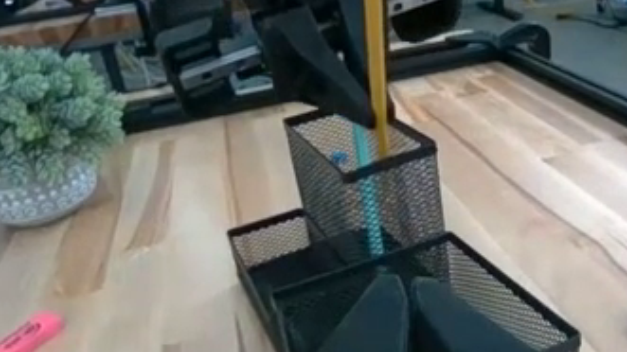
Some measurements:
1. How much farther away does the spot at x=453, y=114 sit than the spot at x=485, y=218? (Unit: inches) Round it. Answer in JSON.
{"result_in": 8}
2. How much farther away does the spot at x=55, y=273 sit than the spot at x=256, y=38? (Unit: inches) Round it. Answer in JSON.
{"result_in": 4}
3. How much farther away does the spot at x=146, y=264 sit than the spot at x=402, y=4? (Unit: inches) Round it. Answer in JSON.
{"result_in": 3}
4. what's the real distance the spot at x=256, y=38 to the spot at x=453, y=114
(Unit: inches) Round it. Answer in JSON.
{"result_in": 12}
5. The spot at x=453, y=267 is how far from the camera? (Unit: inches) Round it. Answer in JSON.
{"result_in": 13}
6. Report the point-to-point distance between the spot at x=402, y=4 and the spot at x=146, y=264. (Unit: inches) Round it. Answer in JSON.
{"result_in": 10}
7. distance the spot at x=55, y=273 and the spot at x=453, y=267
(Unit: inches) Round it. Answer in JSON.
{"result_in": 12}
